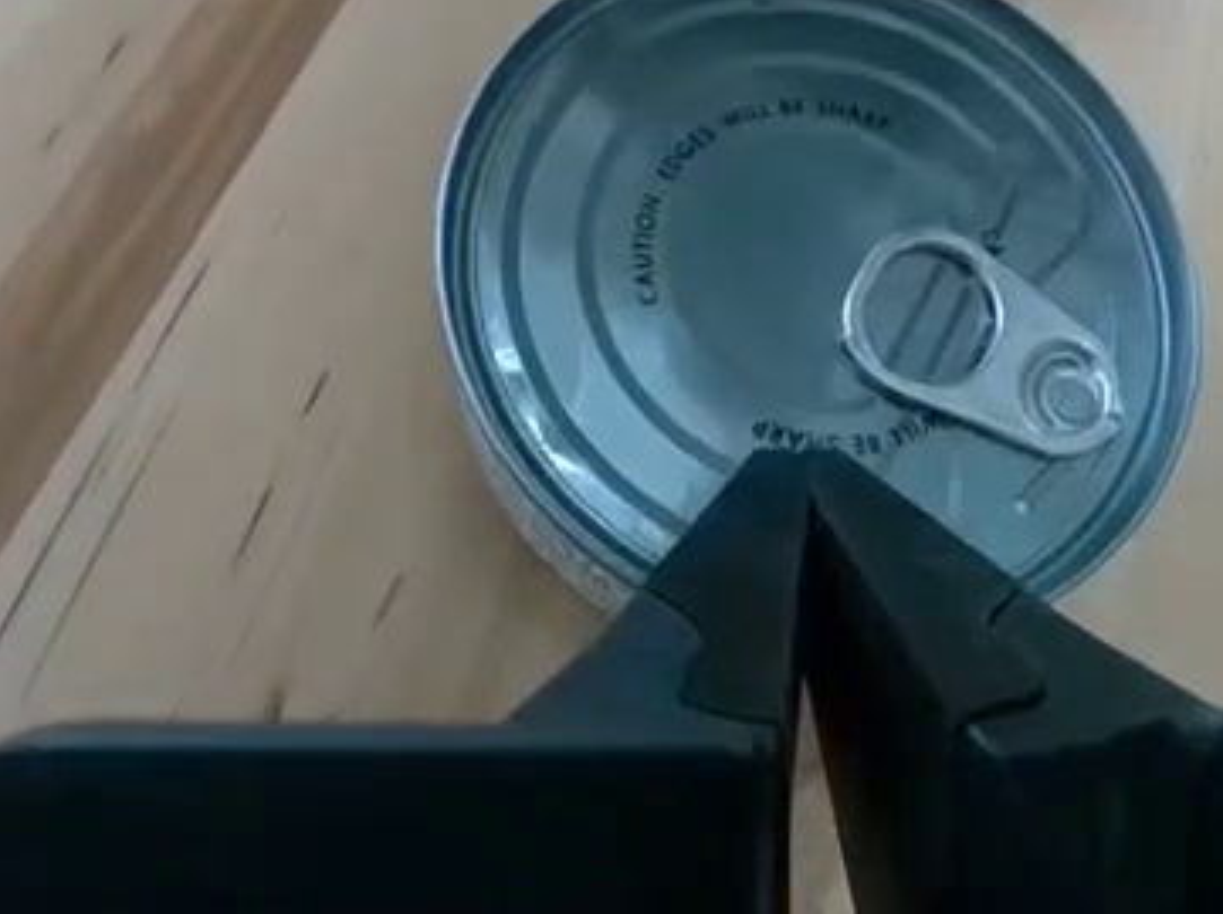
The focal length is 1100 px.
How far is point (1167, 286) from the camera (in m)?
0.121
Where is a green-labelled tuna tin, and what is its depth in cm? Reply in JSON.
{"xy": [807, 238], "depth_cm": 12.4}
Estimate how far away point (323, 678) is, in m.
0.125
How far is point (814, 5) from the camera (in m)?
0.130
